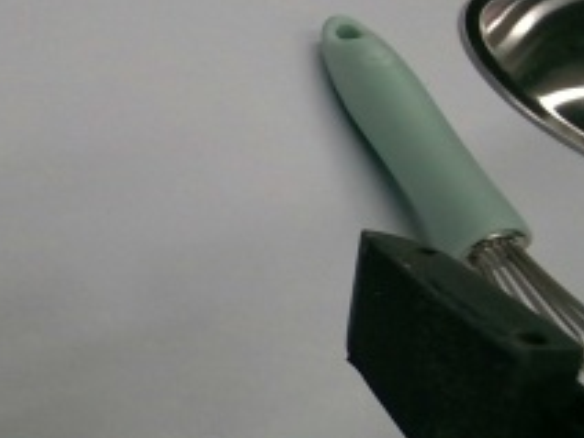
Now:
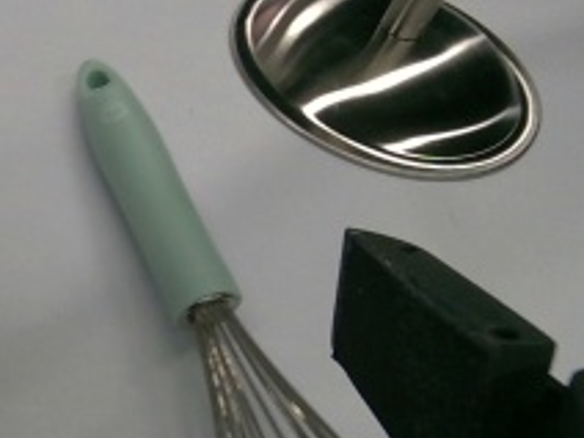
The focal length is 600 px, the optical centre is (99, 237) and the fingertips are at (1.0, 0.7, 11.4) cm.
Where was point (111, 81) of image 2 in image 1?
[363, 34]
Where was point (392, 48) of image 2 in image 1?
out of view
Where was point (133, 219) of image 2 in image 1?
[396, 156]
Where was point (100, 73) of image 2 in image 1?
[350, 26]
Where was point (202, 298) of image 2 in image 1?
[490, 235]
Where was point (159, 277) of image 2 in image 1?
[425, 212]
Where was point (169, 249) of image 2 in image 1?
[445, 185]
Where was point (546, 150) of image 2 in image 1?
out of view
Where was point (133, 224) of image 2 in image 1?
[395, 161]
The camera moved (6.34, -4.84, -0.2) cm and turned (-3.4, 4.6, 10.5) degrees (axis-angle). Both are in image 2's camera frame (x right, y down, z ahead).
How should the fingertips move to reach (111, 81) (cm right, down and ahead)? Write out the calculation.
Same point in image 1: (363, 34)
Lens distortion: small
With the camera's turn undone = (363, 34) rotated by (3.4, -4.6, -10.5) degrees = (269, -40)
Shift in x = 269 - 111 = 158 px
Pixels from centre = 269 - 99 = 170 px
Depth = (focal length × move right - pixels from centre × move ahead) / shift = (600 × 6.34 - 170 × (-0.2)) / 158 = (3804 - (-34)) / 158 = 3838 / 158 = 24.3 cm
Right of the camera = (x - centre x) × depth / focal length = (111 - 99) × 24.3 / 600 = 0.5 cm
Down from the camera = (y - centre y) × depth / focal length = (81 - 237) × 24.3 / 600 = -6.3 cm
From the fingertips = (right, down, depth) - fingertips = (0.5, -6.3, 24.3) - (1.0, 0.7, 11.4) = (-0.5, -7.0, 12.9) cm
Is that point where the fingertips would close? no
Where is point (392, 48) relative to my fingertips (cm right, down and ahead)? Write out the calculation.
Same point in image 1: out of view, so can't triangulate
Depth by eye ≈ 28.0 cm
Right of the camera = (x - centre x) × depth / focal length = (392 - 99) × 28.0 / 600 = 13.7 cm
Down from the camera = (y - centre y) × depth / focal length = (48 - 237) × 28.0 / 600 = -8.8 cm
From the fingertips = (right, down, depth) - fingertips = (13.7, -8.8, 28.0) - (1.0, 0.7, 11.4) = (12.7, -9.5, 16.6) cm
Is that point where the fingertips would close? no
